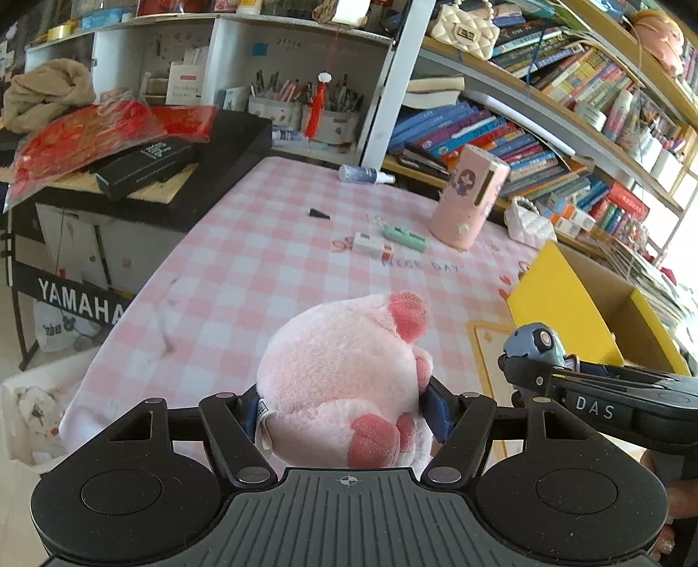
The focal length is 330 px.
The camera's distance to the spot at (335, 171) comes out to 637 mm.
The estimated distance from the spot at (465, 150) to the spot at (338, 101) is 441 mm.
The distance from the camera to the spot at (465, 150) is 451 mm.
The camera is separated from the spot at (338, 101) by 724 mm.
